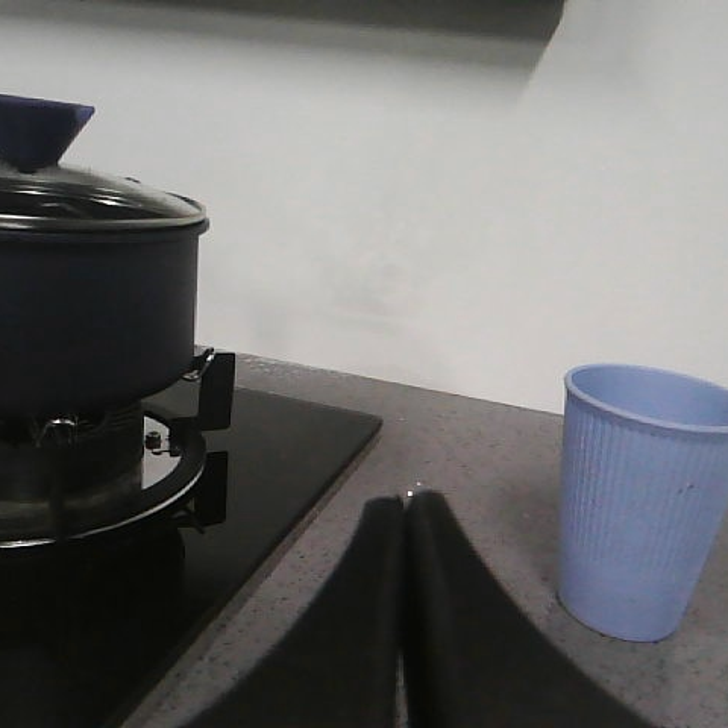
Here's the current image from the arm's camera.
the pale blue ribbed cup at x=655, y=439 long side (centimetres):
12.1
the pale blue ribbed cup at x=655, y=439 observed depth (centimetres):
28.3
